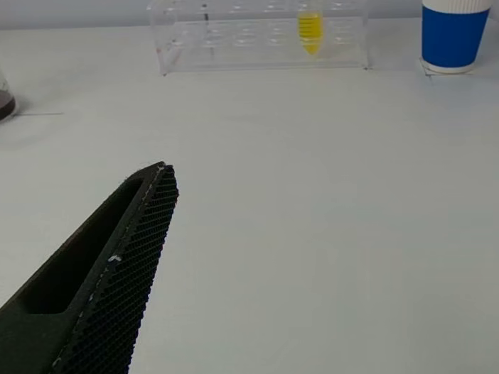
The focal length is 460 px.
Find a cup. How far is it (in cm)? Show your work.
Location: (455, 9)
Endpoints: (422, 22), (485, 22)
Apparent span = 485 − 422 = 63 px
Real span ≈ 6.3 cm
Depth = focal length × real span / apparent span = 460 × 6.3 / 63 = 46.0 cm
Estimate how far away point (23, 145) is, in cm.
40.9
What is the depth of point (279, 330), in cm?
24.9
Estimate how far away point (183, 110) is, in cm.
45.1
